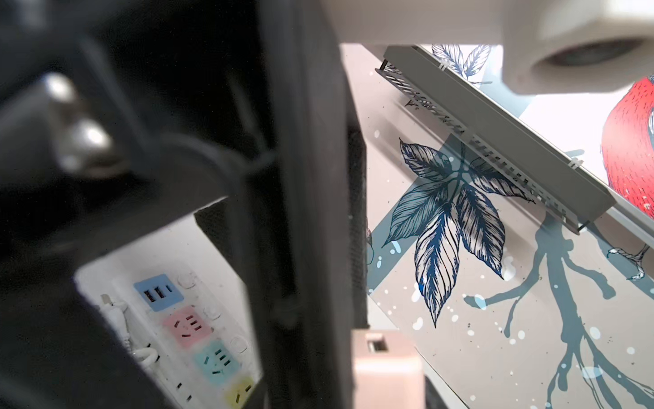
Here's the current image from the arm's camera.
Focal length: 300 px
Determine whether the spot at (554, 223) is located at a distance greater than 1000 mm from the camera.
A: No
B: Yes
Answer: A
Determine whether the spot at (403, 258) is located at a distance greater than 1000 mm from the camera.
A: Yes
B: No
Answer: B
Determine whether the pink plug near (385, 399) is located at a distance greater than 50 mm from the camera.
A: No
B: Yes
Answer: B
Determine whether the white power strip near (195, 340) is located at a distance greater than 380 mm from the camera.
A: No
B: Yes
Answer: A
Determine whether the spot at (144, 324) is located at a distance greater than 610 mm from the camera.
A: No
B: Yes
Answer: A
